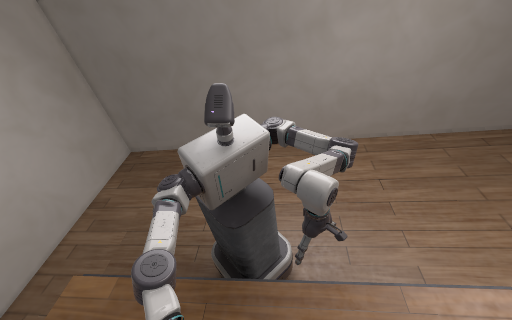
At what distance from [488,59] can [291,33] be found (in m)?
1.809

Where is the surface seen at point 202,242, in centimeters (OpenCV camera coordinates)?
(-46.0, 70.9, 196.9)

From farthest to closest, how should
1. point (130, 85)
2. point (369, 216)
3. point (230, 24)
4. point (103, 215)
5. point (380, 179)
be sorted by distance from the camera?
point (130, 85) → point (103, 215) → point (380, 179) → point (230, 24) → point (369, 216)

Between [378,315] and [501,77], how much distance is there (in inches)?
105.76

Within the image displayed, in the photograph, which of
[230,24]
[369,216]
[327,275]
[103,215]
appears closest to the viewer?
[327,275]

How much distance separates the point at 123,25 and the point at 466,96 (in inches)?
135.33

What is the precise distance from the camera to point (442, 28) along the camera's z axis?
1.959m

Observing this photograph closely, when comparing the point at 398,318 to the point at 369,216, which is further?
the point at 369,216

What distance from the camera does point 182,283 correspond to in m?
1.001

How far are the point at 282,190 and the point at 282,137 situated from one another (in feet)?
4.465

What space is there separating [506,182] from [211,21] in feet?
9.754

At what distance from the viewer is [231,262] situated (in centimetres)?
150.9

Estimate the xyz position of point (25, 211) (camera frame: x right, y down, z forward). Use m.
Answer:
(-1.925, 0.430, 1.913)

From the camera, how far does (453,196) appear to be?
6.471ft

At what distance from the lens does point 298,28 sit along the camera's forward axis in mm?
2049

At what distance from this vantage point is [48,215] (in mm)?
2090

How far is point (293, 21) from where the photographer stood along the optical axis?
79.39 inches

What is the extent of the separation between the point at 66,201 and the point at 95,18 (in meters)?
1.773

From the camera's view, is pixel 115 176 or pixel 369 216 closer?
pixel 369 216

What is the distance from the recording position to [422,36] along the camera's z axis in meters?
2.010

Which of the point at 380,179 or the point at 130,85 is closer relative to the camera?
the point at 380,179

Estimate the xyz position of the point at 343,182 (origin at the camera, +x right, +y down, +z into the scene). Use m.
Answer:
(0.863, 0.222, 2.260)

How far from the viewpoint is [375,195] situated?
2091 millimetres
